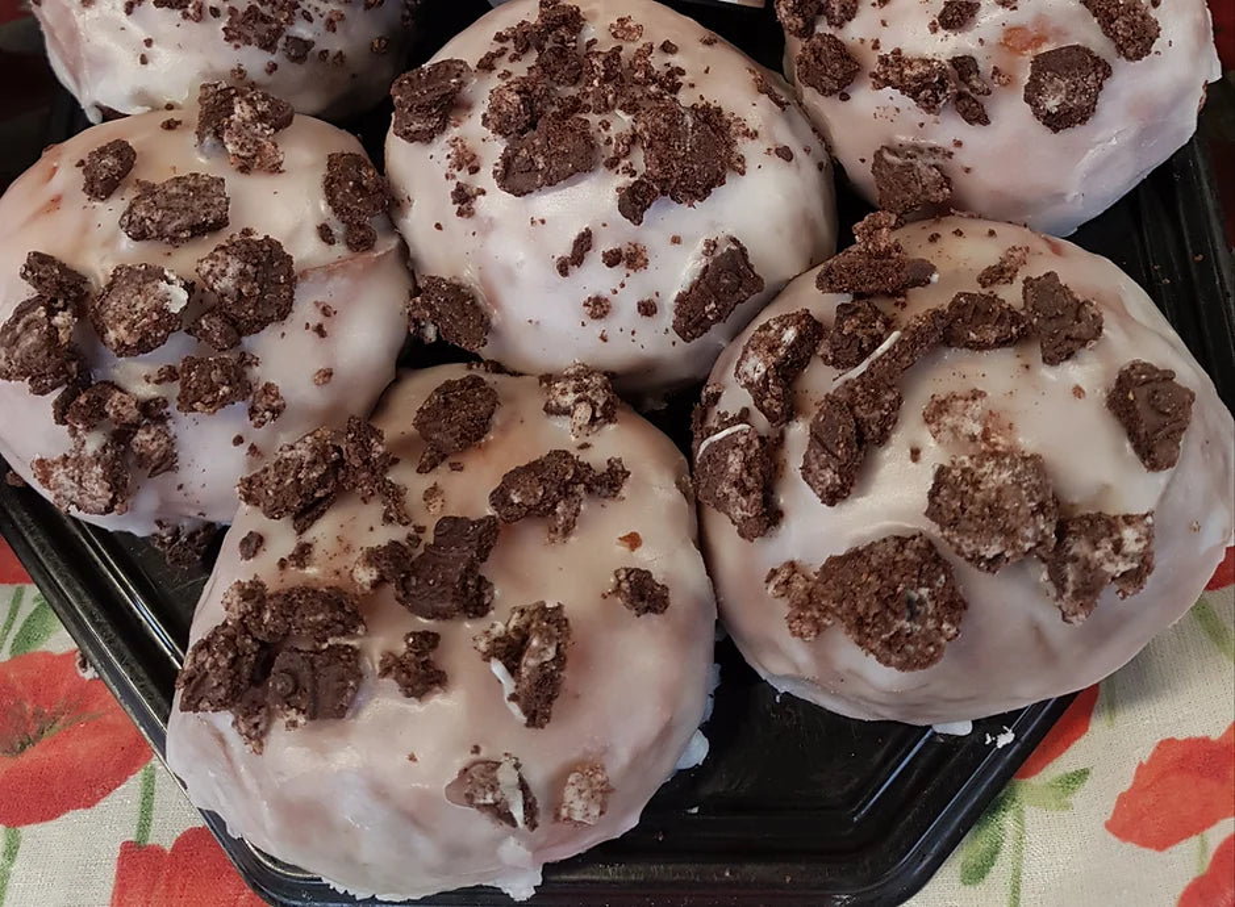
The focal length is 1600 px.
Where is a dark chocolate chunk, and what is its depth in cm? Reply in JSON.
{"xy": [887, 601], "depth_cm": 24.1}
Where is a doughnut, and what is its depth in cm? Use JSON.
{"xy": [451, 636], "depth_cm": 25.4}
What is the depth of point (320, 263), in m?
0.273
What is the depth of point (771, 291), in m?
0.277
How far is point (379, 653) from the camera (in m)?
0.253
